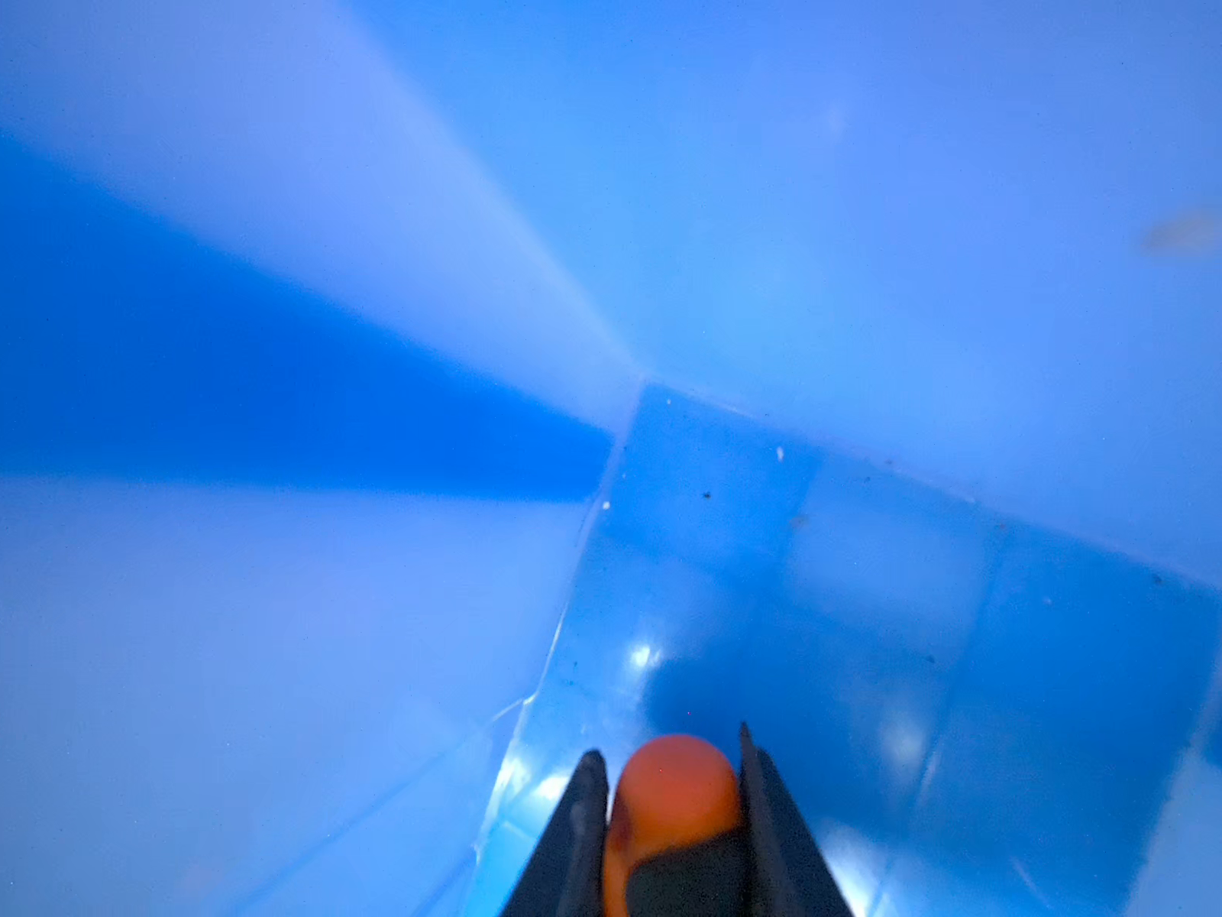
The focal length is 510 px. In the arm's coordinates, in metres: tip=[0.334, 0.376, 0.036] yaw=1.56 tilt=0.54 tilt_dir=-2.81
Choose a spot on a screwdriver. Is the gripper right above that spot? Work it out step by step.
Screwdriver: at (674, 785)
Where the gripper would land: (669, 774)
Offset right in the picture ~ 0.003 m
Offset up in the picture ~ 0.005 m, ignoring height (the point only appears below the landing spot because of the viewpoint)
Picture right, in the arm's axes = (cos(yaw), sin(yaw)) = (cos(1.56), sin(1.56)) = (0.011, 1.000)
Picture up, in the arm's axes = (-sin(yaw), cos(yaw)) = (-1.000, 0.011)
Move = offset right * picture right + offset up * picture up = 0.003 * (0.011, 1.000) + 0.005 * (-1.000, 0.011) = (-0.005, 0.003) m
Goal = tip + move = (0.334, 0.376) + (-0.005, 0.003) = (0.329, 0.379) m
Length of the move = sqrt((-0.005)**2 + 0.003**2) = 0.006 m
Lined up (within 0.02 m)? 0.006 < 0.02, so yes
